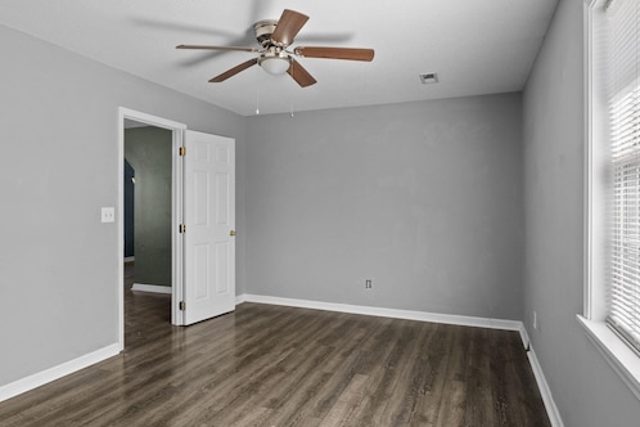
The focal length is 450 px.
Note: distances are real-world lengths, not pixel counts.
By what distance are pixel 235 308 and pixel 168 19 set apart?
3.62m

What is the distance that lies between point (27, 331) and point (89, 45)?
211cm

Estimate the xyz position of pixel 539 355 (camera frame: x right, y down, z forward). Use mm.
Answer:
(1607, 1045, 3437)

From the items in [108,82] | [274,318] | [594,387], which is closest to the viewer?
[594,387]

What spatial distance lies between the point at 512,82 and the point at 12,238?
437 cm

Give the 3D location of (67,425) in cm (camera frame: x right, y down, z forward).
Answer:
(-151, 126, 264)

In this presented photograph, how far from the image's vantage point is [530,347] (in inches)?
155

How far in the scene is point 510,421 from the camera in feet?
9.20

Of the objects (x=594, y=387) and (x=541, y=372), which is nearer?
(x=594, y=387)

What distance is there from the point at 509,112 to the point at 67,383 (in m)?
4.68

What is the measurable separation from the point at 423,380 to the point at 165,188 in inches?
180

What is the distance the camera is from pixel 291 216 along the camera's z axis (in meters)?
5.72

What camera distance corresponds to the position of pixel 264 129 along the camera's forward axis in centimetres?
584

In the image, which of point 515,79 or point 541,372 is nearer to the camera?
point 541,372

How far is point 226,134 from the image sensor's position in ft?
18.1

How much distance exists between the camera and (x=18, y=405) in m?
2.87

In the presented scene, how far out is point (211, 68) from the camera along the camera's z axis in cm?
387

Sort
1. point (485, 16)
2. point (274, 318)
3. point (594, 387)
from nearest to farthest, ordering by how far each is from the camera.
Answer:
point (594, 387)
point (485, 16)
point (274, 318)

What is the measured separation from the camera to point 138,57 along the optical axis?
3.54 metres

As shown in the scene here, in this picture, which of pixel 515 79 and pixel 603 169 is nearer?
pixel 603 169

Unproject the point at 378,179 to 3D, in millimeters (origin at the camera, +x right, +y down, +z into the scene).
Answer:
(666, -393, 5280)

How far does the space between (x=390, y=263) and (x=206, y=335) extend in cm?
218

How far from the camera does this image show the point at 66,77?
3379mm
